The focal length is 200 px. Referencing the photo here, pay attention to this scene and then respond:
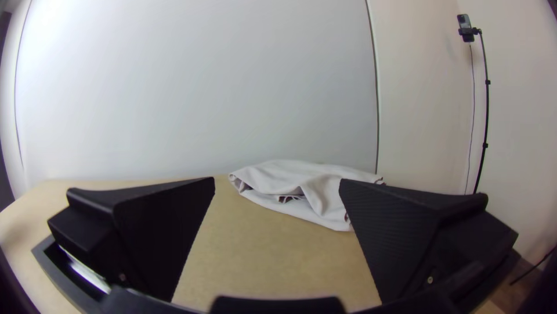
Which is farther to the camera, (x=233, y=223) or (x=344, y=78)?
(x=344, y=78)

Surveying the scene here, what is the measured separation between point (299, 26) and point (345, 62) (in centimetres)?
19.7

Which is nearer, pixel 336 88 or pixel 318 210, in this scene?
pixel 318 210

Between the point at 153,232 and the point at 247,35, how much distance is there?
58.9cm

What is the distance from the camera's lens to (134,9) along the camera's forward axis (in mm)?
437

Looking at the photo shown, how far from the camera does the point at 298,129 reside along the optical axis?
0.621 metres

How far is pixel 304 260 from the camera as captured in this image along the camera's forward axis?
0.733 ft

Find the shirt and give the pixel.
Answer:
[302,189]

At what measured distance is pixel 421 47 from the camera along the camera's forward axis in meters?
0.613

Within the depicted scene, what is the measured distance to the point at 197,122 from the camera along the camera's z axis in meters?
0.551

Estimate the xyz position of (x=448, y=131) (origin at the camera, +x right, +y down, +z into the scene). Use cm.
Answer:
(87.2, -0.5, 73.6)

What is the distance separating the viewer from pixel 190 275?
193 mm

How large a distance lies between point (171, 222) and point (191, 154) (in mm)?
544

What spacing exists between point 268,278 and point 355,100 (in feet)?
1.996

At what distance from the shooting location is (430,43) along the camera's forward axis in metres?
0.598

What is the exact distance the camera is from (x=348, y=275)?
0.604ft

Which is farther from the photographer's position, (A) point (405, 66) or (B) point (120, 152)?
(A) point (405, 66)

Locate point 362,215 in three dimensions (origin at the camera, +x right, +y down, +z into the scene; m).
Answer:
(0.039, 0.038, 0.079)
